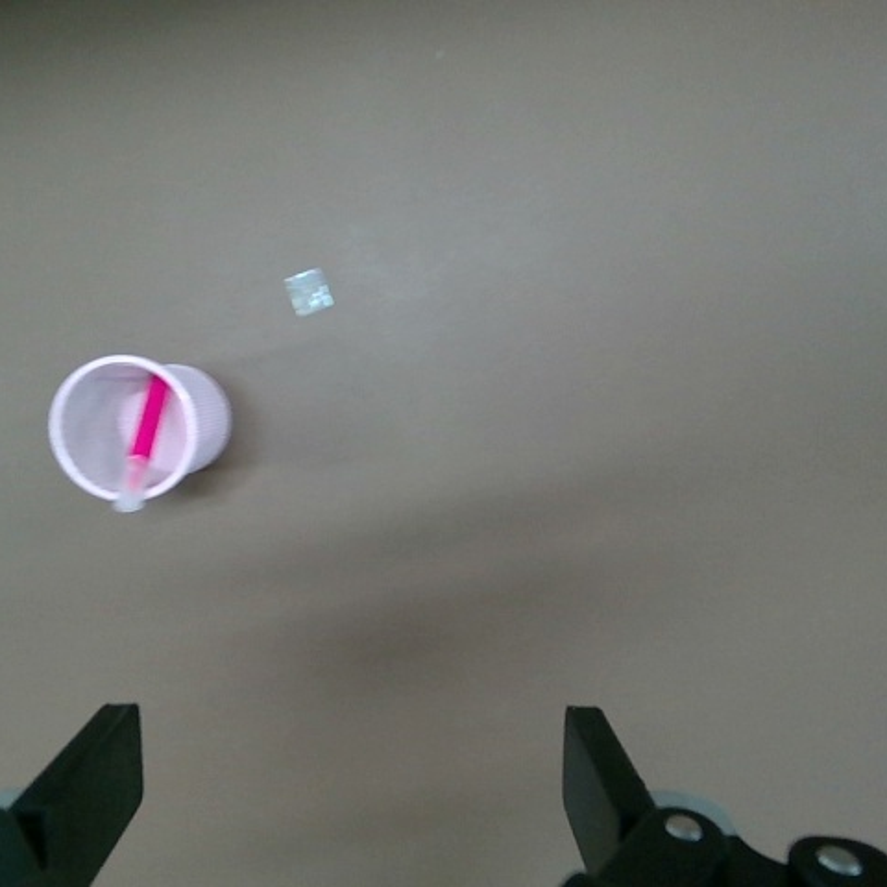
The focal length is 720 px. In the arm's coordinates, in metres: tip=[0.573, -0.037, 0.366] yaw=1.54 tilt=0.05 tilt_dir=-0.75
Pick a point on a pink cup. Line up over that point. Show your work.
Pink cup: at (202, 416)
Going straight down, the gripper lands at: (405, 472)
Offset right in the image: about -0.130 m
Offset up in the image: about 0.048 m
Image right, in the arm's axes = (cos(yaw), sin(yaw)) = (cos(1.54), sin(1.54)) = (0.031, 1.000)
Image up, in the arm's axes = (-sin(yaw), cos(yaw)) = (-1.000, 0.031)
Move = offset right * image right + offset up * image up = -0.130 * (0.031, 1.000) + 0.048 * (-1.000, 0.031) = (-0.052, -0.129) m
New position = tip + move = (0.573, -0.037) + (-0.052, -0.129) = (0.521, -0.166) m
Length of the move = sqrt((-0.052)^2 + (-0.129)^2) = 0.139 m
Lined up before the move (within 0.02 m)? 0.139 >= 0.02, so no
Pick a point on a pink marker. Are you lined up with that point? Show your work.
Pink marker: at (150, 422)
Going straight down, the gripper lands at: (405, 472)
Offset right in the image: about -0.159 m
Offset up in the image: about 0.045 m
Image right, in the arm's axes = (cos(yaw), sin(yaw)) = (cos(1.54), sin(1.54)) = (0.031, 1.000)
Image up, in the arm's axes = (-sin(yaw), cos(yaw)) = (-1.000, 0.031)
Move = offset right * image right + offset up * image up = -0.159 * (0.031, 1.000) + 0.045 * (-1.000, 0.031) = (-0.050, -0.158) m
New position = tip + move = (0.573, -0.037) + (-0.050, -0.158) = (0.523, -0.195) m
Length of the move = sqrt((-0.050)^2 + (-0.158)^2) = 0.166 m
Lined up (within 0.02 m)? 0.166 >= 0.02, so no
